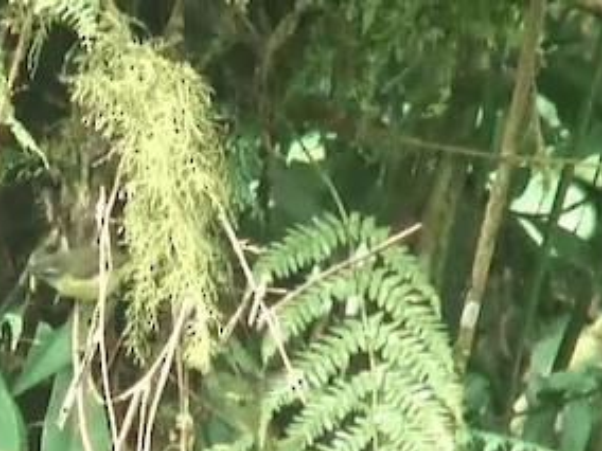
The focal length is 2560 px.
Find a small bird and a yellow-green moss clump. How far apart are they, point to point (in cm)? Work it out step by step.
Small bird: pixel (75, 272), depth ≈ 232.6 cm
Yellow-green moss clump: pixel (162, 185), depth ≈ 230.0 cm
Offset in the image plane ≈ 11.0 cm
Depth offset = 232.6 - 230.0 = 2.6 cm
Straight-line distance = sqrt(offset in the image plane^2 + depth offset^2) = sqrt(11.0^2 + 2.6^2) = 11.3 cm
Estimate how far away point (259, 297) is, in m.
2.271
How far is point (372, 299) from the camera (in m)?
2.313
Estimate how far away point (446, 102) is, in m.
2.401
